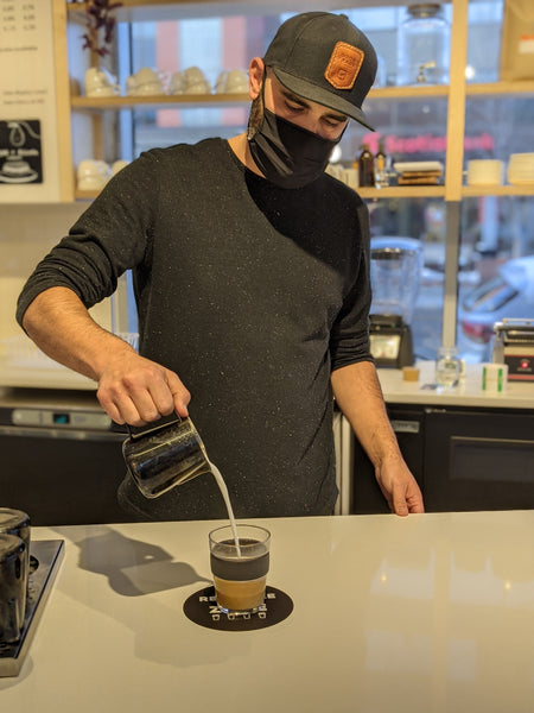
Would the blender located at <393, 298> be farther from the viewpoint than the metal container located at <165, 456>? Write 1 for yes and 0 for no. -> 1
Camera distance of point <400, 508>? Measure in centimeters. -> It's roughly 225.0 cm from the lens.
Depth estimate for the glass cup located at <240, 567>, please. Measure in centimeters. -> That's 179.3 cm.
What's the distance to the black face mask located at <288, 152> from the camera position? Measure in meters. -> About 2.324 m.
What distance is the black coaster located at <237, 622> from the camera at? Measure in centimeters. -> Roughly 179.4 cm from the viewpoint.
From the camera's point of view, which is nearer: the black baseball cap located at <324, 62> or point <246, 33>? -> The black baseball cap located at <324, 62> is nearer the lens.
